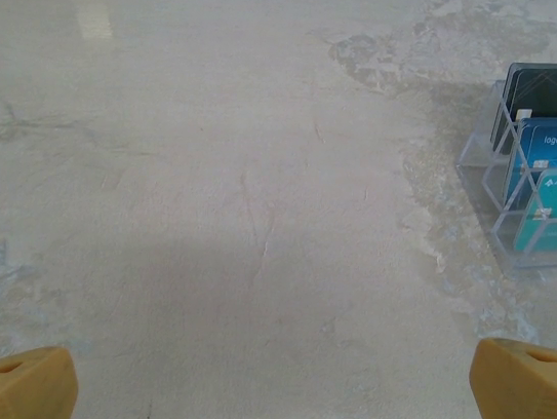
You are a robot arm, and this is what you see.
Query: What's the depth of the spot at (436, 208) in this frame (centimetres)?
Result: Approximately 29 cm.
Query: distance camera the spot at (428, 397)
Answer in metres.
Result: Approximately 0.22 m.
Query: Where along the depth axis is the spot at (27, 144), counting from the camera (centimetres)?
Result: Approximately 27 cm.
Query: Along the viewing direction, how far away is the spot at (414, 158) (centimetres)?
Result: Approximately 31 cm.
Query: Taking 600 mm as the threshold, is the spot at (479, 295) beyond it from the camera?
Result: No.
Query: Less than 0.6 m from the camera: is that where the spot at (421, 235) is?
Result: Yes.
